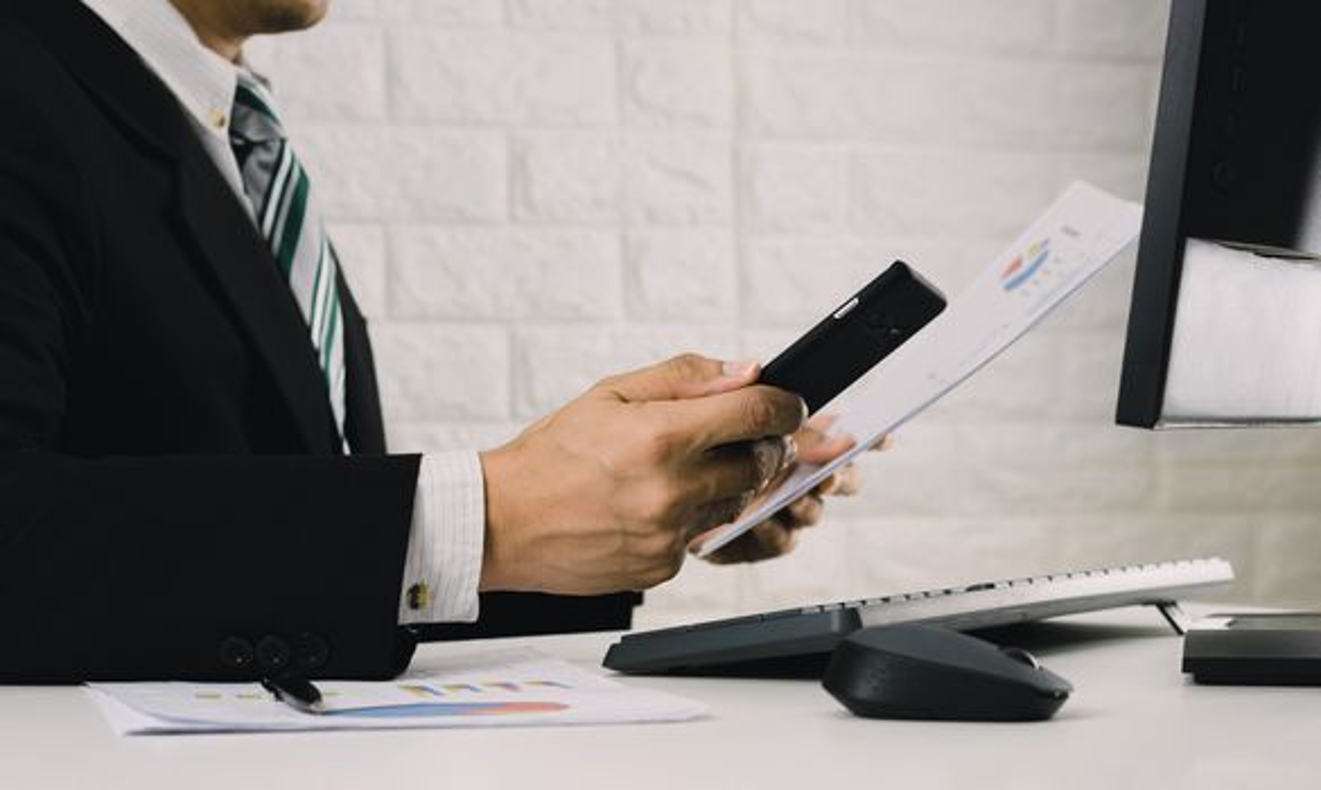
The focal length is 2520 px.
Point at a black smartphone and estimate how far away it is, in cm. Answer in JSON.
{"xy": [856, 337], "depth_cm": 114.4}
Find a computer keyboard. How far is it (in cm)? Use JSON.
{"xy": [938, 608], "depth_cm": 117.5}
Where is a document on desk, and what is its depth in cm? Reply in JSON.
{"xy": [405, 700], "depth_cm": 106.5}
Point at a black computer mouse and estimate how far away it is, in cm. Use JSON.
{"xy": [940, 678], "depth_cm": 100.4}
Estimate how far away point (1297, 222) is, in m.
1.139
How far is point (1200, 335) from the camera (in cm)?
112.1
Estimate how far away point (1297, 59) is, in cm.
110.8
